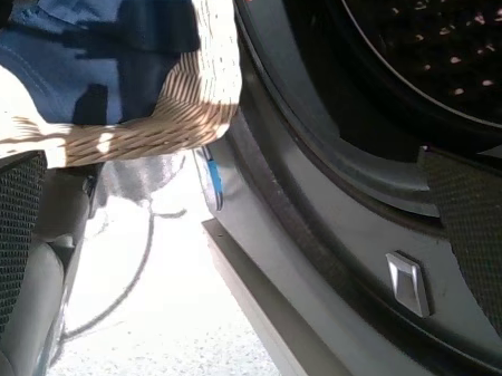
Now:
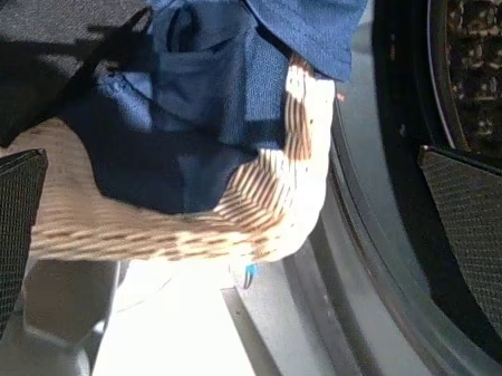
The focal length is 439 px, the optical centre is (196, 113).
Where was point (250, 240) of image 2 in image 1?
[184, 128]
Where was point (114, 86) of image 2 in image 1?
[28, 12]
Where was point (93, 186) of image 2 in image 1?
[36, 115]
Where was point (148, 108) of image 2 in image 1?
[66, 29]
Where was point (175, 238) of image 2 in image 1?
[115, 140]
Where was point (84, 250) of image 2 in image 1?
hidden
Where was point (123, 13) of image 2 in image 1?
out of view
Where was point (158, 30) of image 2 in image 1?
out of view
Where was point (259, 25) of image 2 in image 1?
out of view
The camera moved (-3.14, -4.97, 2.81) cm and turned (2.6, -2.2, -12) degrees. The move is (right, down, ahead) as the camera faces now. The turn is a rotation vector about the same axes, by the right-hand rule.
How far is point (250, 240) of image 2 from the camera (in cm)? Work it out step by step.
Match in image 1: (184, 128)
Lens distortion: small
Corrected for the turn = (184, 128) rotated by (-2.6, 2.2, 12) degrees = (196, 147)
Parallax in y = 147 - 240 = -93 px
Pixels from centre = 147 - 113 = 34 px
Depth = (focal length × move down - pixels from centre × move ahead) / parallax = (439 × (-4.97) - 34 × 2.81) / (-93) = (-2181.83 - 95.54) / (-93) = -2277.37 / (-93) = 24.5 cm
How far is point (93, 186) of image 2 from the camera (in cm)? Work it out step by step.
Match in image 1: (36, 115)
Lens distortion: small
Corrected for the turn = (36, 115) rotated by (-2.6, 2.2, 12) degrees = (56, 103)
Parallax in y = 103 - 186 = -83 px
Pixels from centre = 103 - 113 = -10 px
Depth = (focal length × move down - pixels from centre × move ahead) / parallax = (439 × (-4.97) - (-10) × 2.81) / (-83) = (-2181.83 - (-28.1)) / (-83) = -2153.73 / (-83) = 25.9 cm
